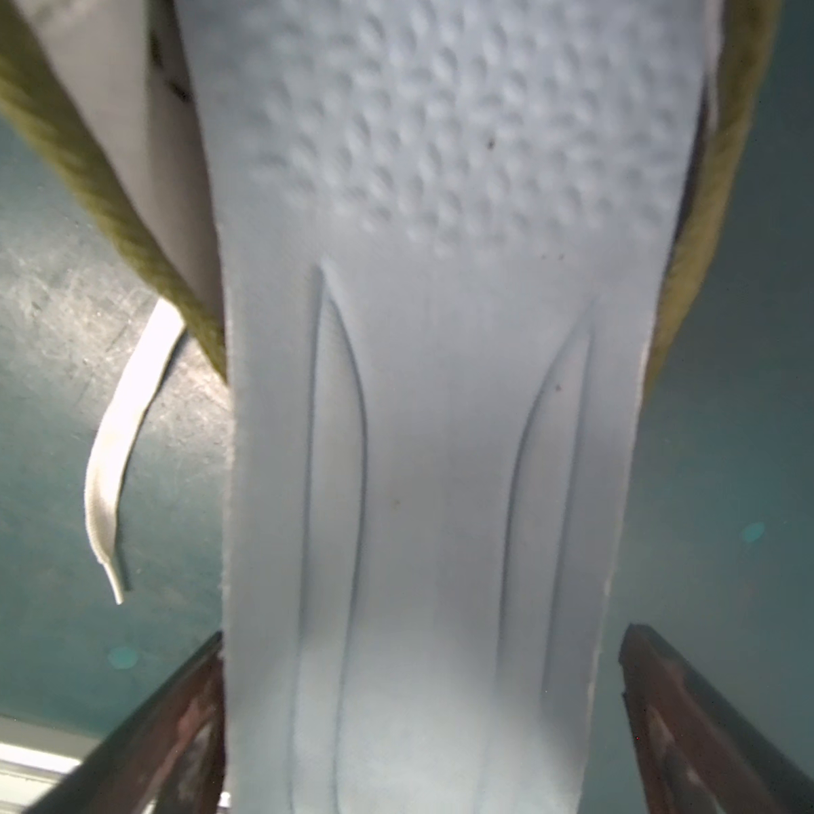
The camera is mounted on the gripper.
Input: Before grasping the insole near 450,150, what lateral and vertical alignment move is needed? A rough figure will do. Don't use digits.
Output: four millimetres right, eighty-eight millimetres up
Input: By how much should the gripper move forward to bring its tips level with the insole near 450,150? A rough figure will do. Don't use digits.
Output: seven millimetres
